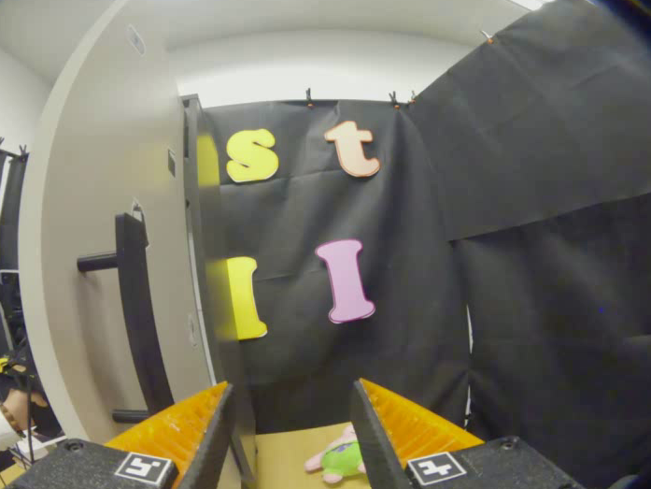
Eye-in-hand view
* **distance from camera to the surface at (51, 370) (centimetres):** 8.7
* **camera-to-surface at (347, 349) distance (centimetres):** 102.1
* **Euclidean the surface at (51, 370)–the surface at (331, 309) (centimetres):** 98.4
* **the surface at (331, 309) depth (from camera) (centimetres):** 103.9
